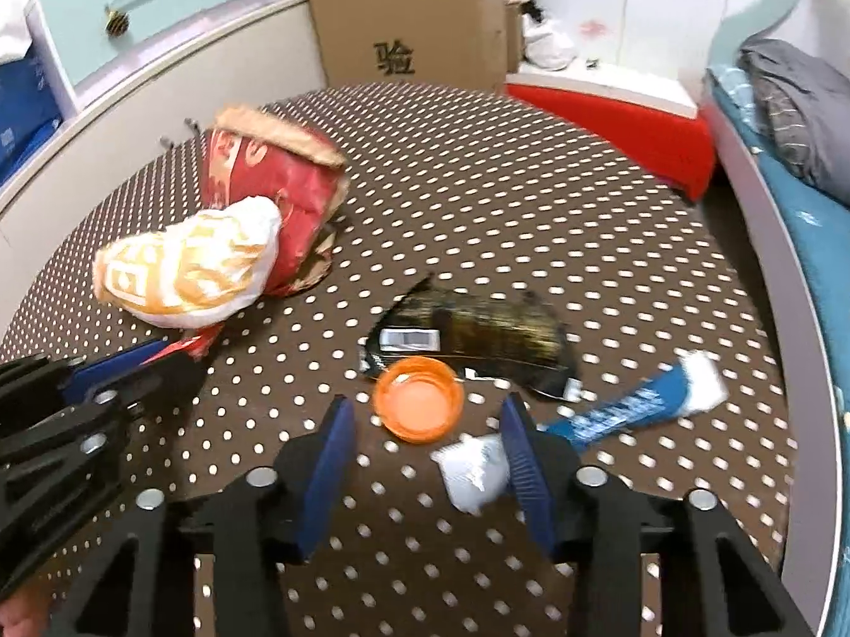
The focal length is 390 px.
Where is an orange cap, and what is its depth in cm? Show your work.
Position in the image: (419, 395)
Edges: (397, 362), (441, 436)
Size in the image = √((441 - 397)² + (436 - 362)²) = 86 px
Actual size ≈ 3.0 cm
Depth = focal length · actual size / size in the image = 390 · 3.0 / 86 = 13.6 cm
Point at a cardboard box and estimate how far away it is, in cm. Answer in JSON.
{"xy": [409, 17], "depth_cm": 73.0}
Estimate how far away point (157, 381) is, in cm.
12.1
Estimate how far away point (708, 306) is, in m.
0.150
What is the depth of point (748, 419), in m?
0.116
